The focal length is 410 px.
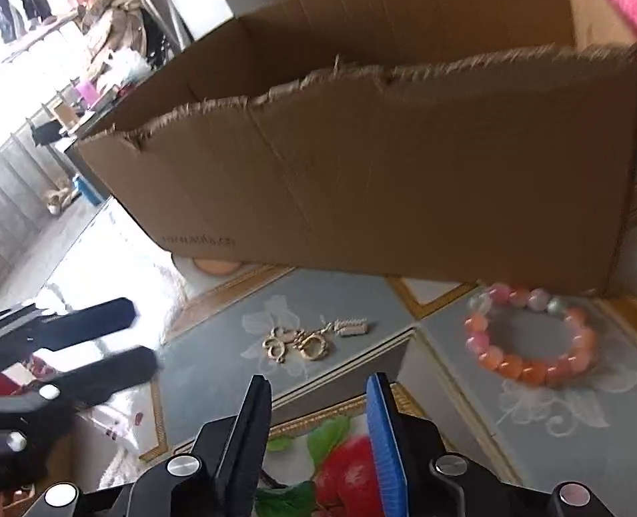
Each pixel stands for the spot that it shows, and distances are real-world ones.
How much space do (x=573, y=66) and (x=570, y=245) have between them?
0.074 metres

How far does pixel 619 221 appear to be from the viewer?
0.385 ft

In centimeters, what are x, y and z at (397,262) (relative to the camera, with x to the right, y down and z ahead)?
(3.8, 0.2, 19.5)

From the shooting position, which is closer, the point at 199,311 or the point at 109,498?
the point at 109,498

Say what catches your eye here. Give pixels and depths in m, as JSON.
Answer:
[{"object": "fruit-patterned tiled bench", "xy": [610, 385], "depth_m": 0.125}, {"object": "open brown cardboard box", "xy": [377, 172], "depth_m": 0.153}]

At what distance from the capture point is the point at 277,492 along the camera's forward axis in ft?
0.449

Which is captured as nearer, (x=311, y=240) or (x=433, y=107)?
(x=433, y=107)

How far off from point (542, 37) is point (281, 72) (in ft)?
0.795

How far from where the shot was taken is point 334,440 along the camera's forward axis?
14.6 centimetres

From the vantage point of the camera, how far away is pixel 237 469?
0.080 metres

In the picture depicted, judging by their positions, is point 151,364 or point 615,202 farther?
point 151,364

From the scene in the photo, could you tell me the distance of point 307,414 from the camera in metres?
0.169

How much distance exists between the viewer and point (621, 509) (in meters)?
0.093

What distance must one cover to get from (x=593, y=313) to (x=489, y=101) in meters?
0.104

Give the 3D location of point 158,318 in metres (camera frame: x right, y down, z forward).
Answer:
(-0.109, 0.039, 0.262)

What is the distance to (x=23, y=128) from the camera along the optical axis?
1.962 meters

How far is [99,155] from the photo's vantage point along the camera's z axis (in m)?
0.221

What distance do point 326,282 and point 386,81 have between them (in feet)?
0.413
